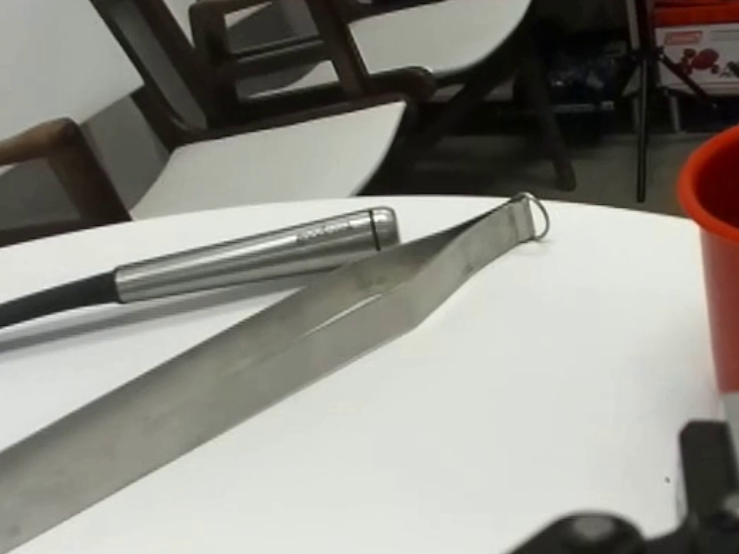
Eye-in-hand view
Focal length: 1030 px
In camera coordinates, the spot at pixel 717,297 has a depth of 0.3 m.
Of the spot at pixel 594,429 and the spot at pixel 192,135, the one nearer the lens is the spot at pixel 594,429.
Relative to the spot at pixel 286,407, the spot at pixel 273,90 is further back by 1.4 m.
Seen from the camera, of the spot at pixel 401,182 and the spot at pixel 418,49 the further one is the spot at pixel 418,49.
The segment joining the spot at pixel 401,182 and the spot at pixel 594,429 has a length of 1.2 m.
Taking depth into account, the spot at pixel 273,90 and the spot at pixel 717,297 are 1.5 m apart.
